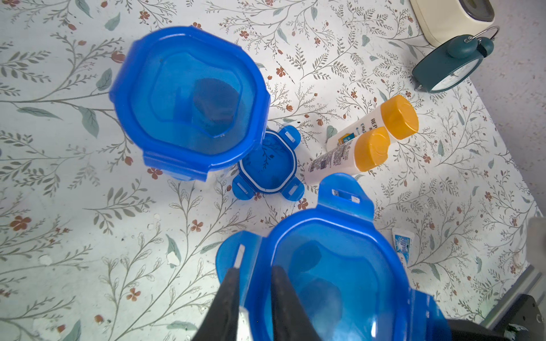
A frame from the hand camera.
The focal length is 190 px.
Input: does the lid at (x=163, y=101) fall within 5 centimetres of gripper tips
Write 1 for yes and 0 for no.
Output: 0
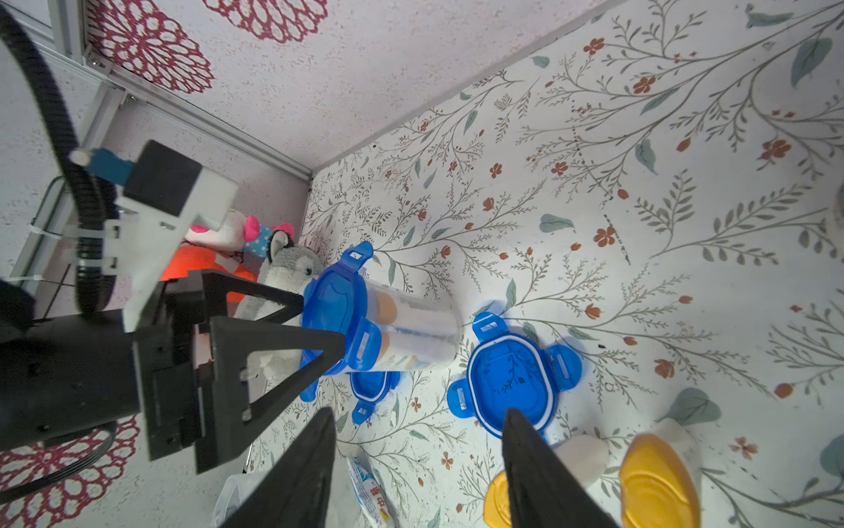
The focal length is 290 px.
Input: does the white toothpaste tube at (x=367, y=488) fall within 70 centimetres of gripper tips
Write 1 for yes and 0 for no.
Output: 1
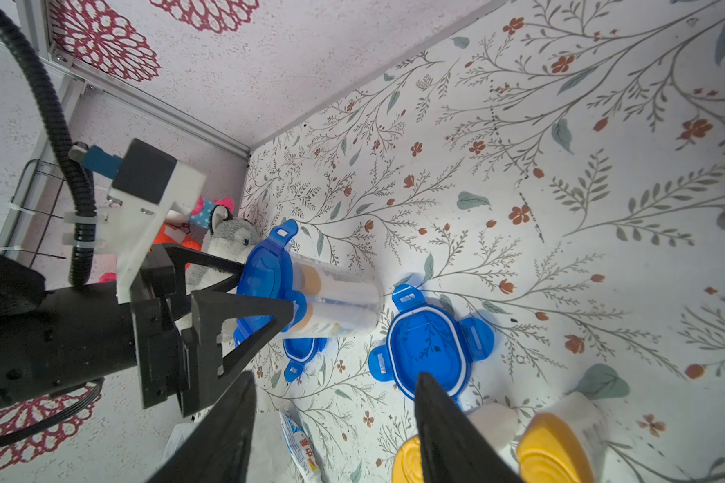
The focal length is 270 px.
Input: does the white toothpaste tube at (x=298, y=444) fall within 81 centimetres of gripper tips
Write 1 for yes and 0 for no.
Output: 1
